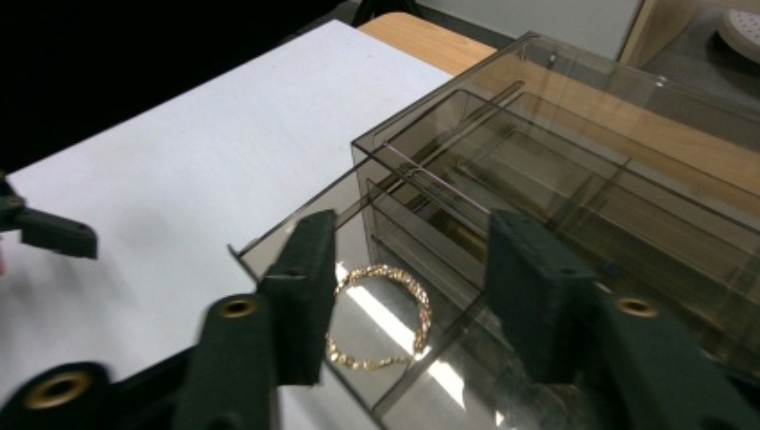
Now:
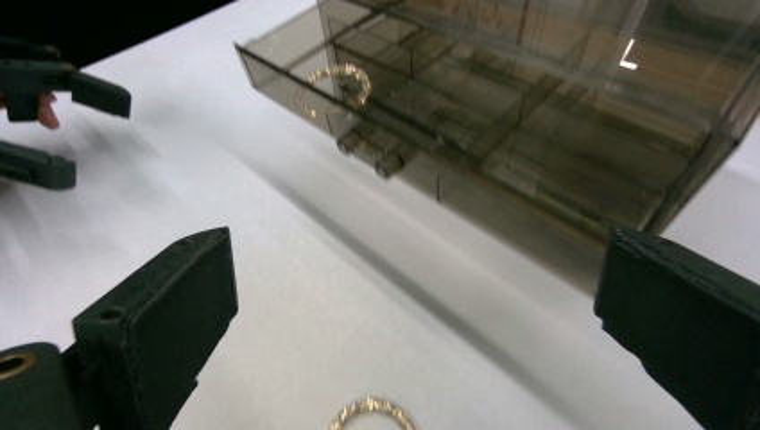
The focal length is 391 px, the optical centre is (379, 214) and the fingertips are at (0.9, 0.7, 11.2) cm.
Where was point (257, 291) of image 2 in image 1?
out of view
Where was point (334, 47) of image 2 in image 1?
[372, 211]
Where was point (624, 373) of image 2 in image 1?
out of view
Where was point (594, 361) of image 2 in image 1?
out of view
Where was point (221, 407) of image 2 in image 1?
out of view
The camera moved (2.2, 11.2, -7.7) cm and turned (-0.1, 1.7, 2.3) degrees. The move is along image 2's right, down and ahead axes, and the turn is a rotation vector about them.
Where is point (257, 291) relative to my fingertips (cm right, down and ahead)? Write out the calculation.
Same point in image 1: out of view, so can't triangulate
Depth ≈ 23.4 cm
Right of the camera = (x - centre x) · depth / focal length = (257 - 379) · 23.4 / 391 = -7.3 cm
Down from the camera = (y - centre y) · depth / focal length = (291 - 214) · 23.4 / 391 = 4.6 cm
From the fingertips = (right, down, depth) - fingertips = (-7.3, 4.6, 23.4) - (0.9, 0.7, 11.2) = (-8.2, 3.9, 12.2) cm
Is that point where the fingertips would close? no
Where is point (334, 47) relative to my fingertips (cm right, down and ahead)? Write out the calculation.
Same point in image 1: (372, 211)
Lens distortion: small
Without the rotation = (372, 211) rotated by (0.1, -1.7, -2.3) degrees = (360, 211)
Parallax in y = 211 - 47 = 164 px
Pixels from centre = 211 - 214 = -3 px
Depth = (focal length · move down - pixels from centre · move ahead) / parallax = (391 · 11.2 - (-3) · (-7.7)) / 164 = (4379.2 - 23.1) / 164 = 4356.1 / 164 = 26.6 cm
Right of the camera = (x - centre x) · depth / focal length = (334 - 379) · 26.6 / 391 = -3.1 cm
Down from the camera = (y - centre y) · depth / focal length = (47 - 214) · 26.6 / 391 = -11.4 cm
From the fingertips = (right, down, depth) - fingertips = (-3.1, -11.4, 26.6) - (0.9, 0.7, 11.2) = (-4.0, -12.1, 15.4) cm
Is that point where the fingertips would close? no
